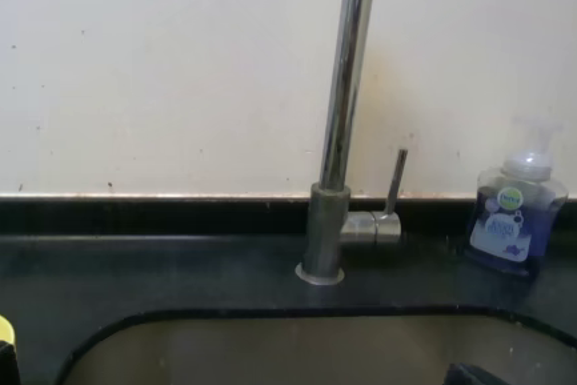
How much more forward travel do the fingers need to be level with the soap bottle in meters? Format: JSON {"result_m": 0.321}
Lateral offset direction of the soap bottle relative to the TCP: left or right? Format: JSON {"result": "right"}
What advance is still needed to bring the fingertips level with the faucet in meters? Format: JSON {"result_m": 0.286}
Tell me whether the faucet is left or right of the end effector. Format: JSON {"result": "right"}
